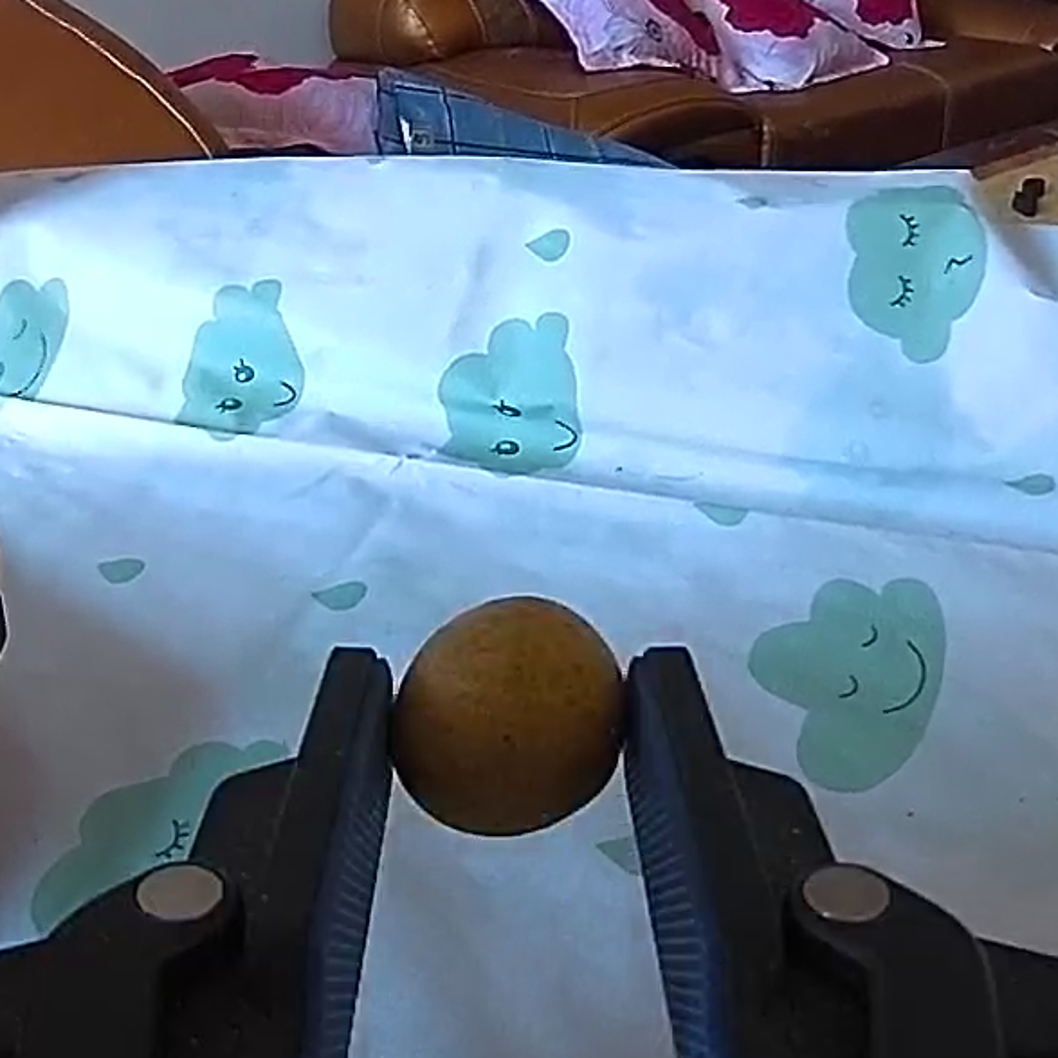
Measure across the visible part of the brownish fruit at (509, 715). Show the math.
Actual size ≈ 2.6 cm
Edge pixels: (509, 597), (509, 837)
Size in pixels = 837 - 597 = 240 px
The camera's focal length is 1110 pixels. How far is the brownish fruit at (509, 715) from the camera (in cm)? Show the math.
Depth = focal length · actual size / size in pixels = 1110 · 2.6 / 240 = 12.0 cm
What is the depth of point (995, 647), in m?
0.232
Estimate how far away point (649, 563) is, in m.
0.271
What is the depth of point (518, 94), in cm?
191.6
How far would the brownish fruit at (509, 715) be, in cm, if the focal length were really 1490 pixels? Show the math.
Depth = focal length · actual size / size in pixels = 1490 · 2.6 / 240 = 16.1 cm
